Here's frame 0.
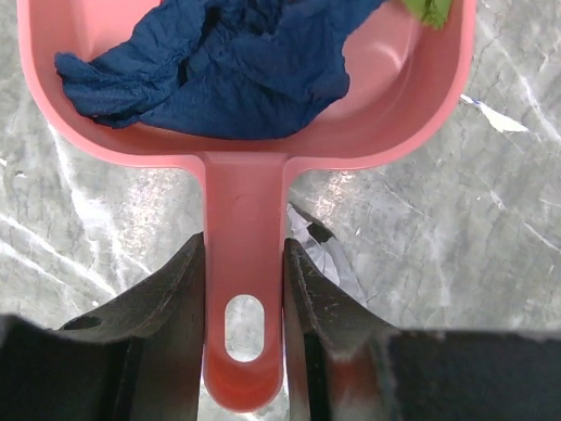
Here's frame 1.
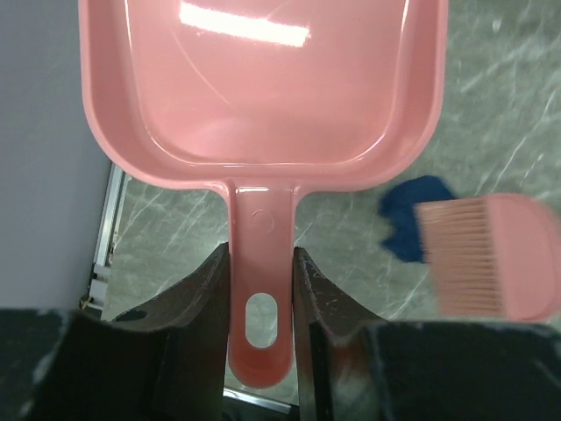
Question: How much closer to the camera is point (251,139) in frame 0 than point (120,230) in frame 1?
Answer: 22.4 cm

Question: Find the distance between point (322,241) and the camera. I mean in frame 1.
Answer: roughly 35.9 cm

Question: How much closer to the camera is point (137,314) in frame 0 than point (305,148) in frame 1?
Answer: 7.6 cm

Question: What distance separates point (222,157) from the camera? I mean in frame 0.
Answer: roughly 13.2 cm

